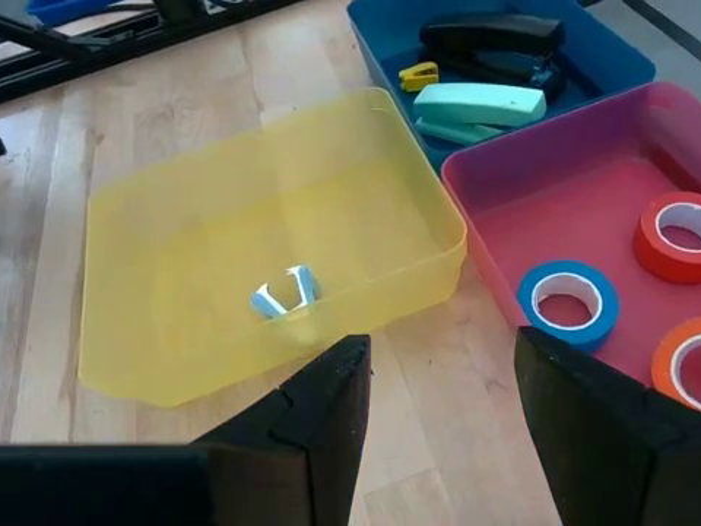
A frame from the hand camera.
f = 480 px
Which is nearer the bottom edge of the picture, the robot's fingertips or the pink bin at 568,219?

the robot's fingertips

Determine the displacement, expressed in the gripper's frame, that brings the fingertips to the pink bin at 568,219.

12.2 cm to the right, 3.8 cm down, 25.8 cm forward

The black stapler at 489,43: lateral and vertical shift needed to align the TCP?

7.5 cm to the right, 9.7 cm up

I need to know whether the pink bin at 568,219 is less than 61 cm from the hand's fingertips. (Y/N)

Y

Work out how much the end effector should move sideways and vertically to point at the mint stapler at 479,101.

5.7 cm to the right, 4.7 cm up

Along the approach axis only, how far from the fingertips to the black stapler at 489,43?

38.5 cm

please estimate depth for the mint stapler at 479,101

38.3 cm

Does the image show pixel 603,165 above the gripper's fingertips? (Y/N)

Y

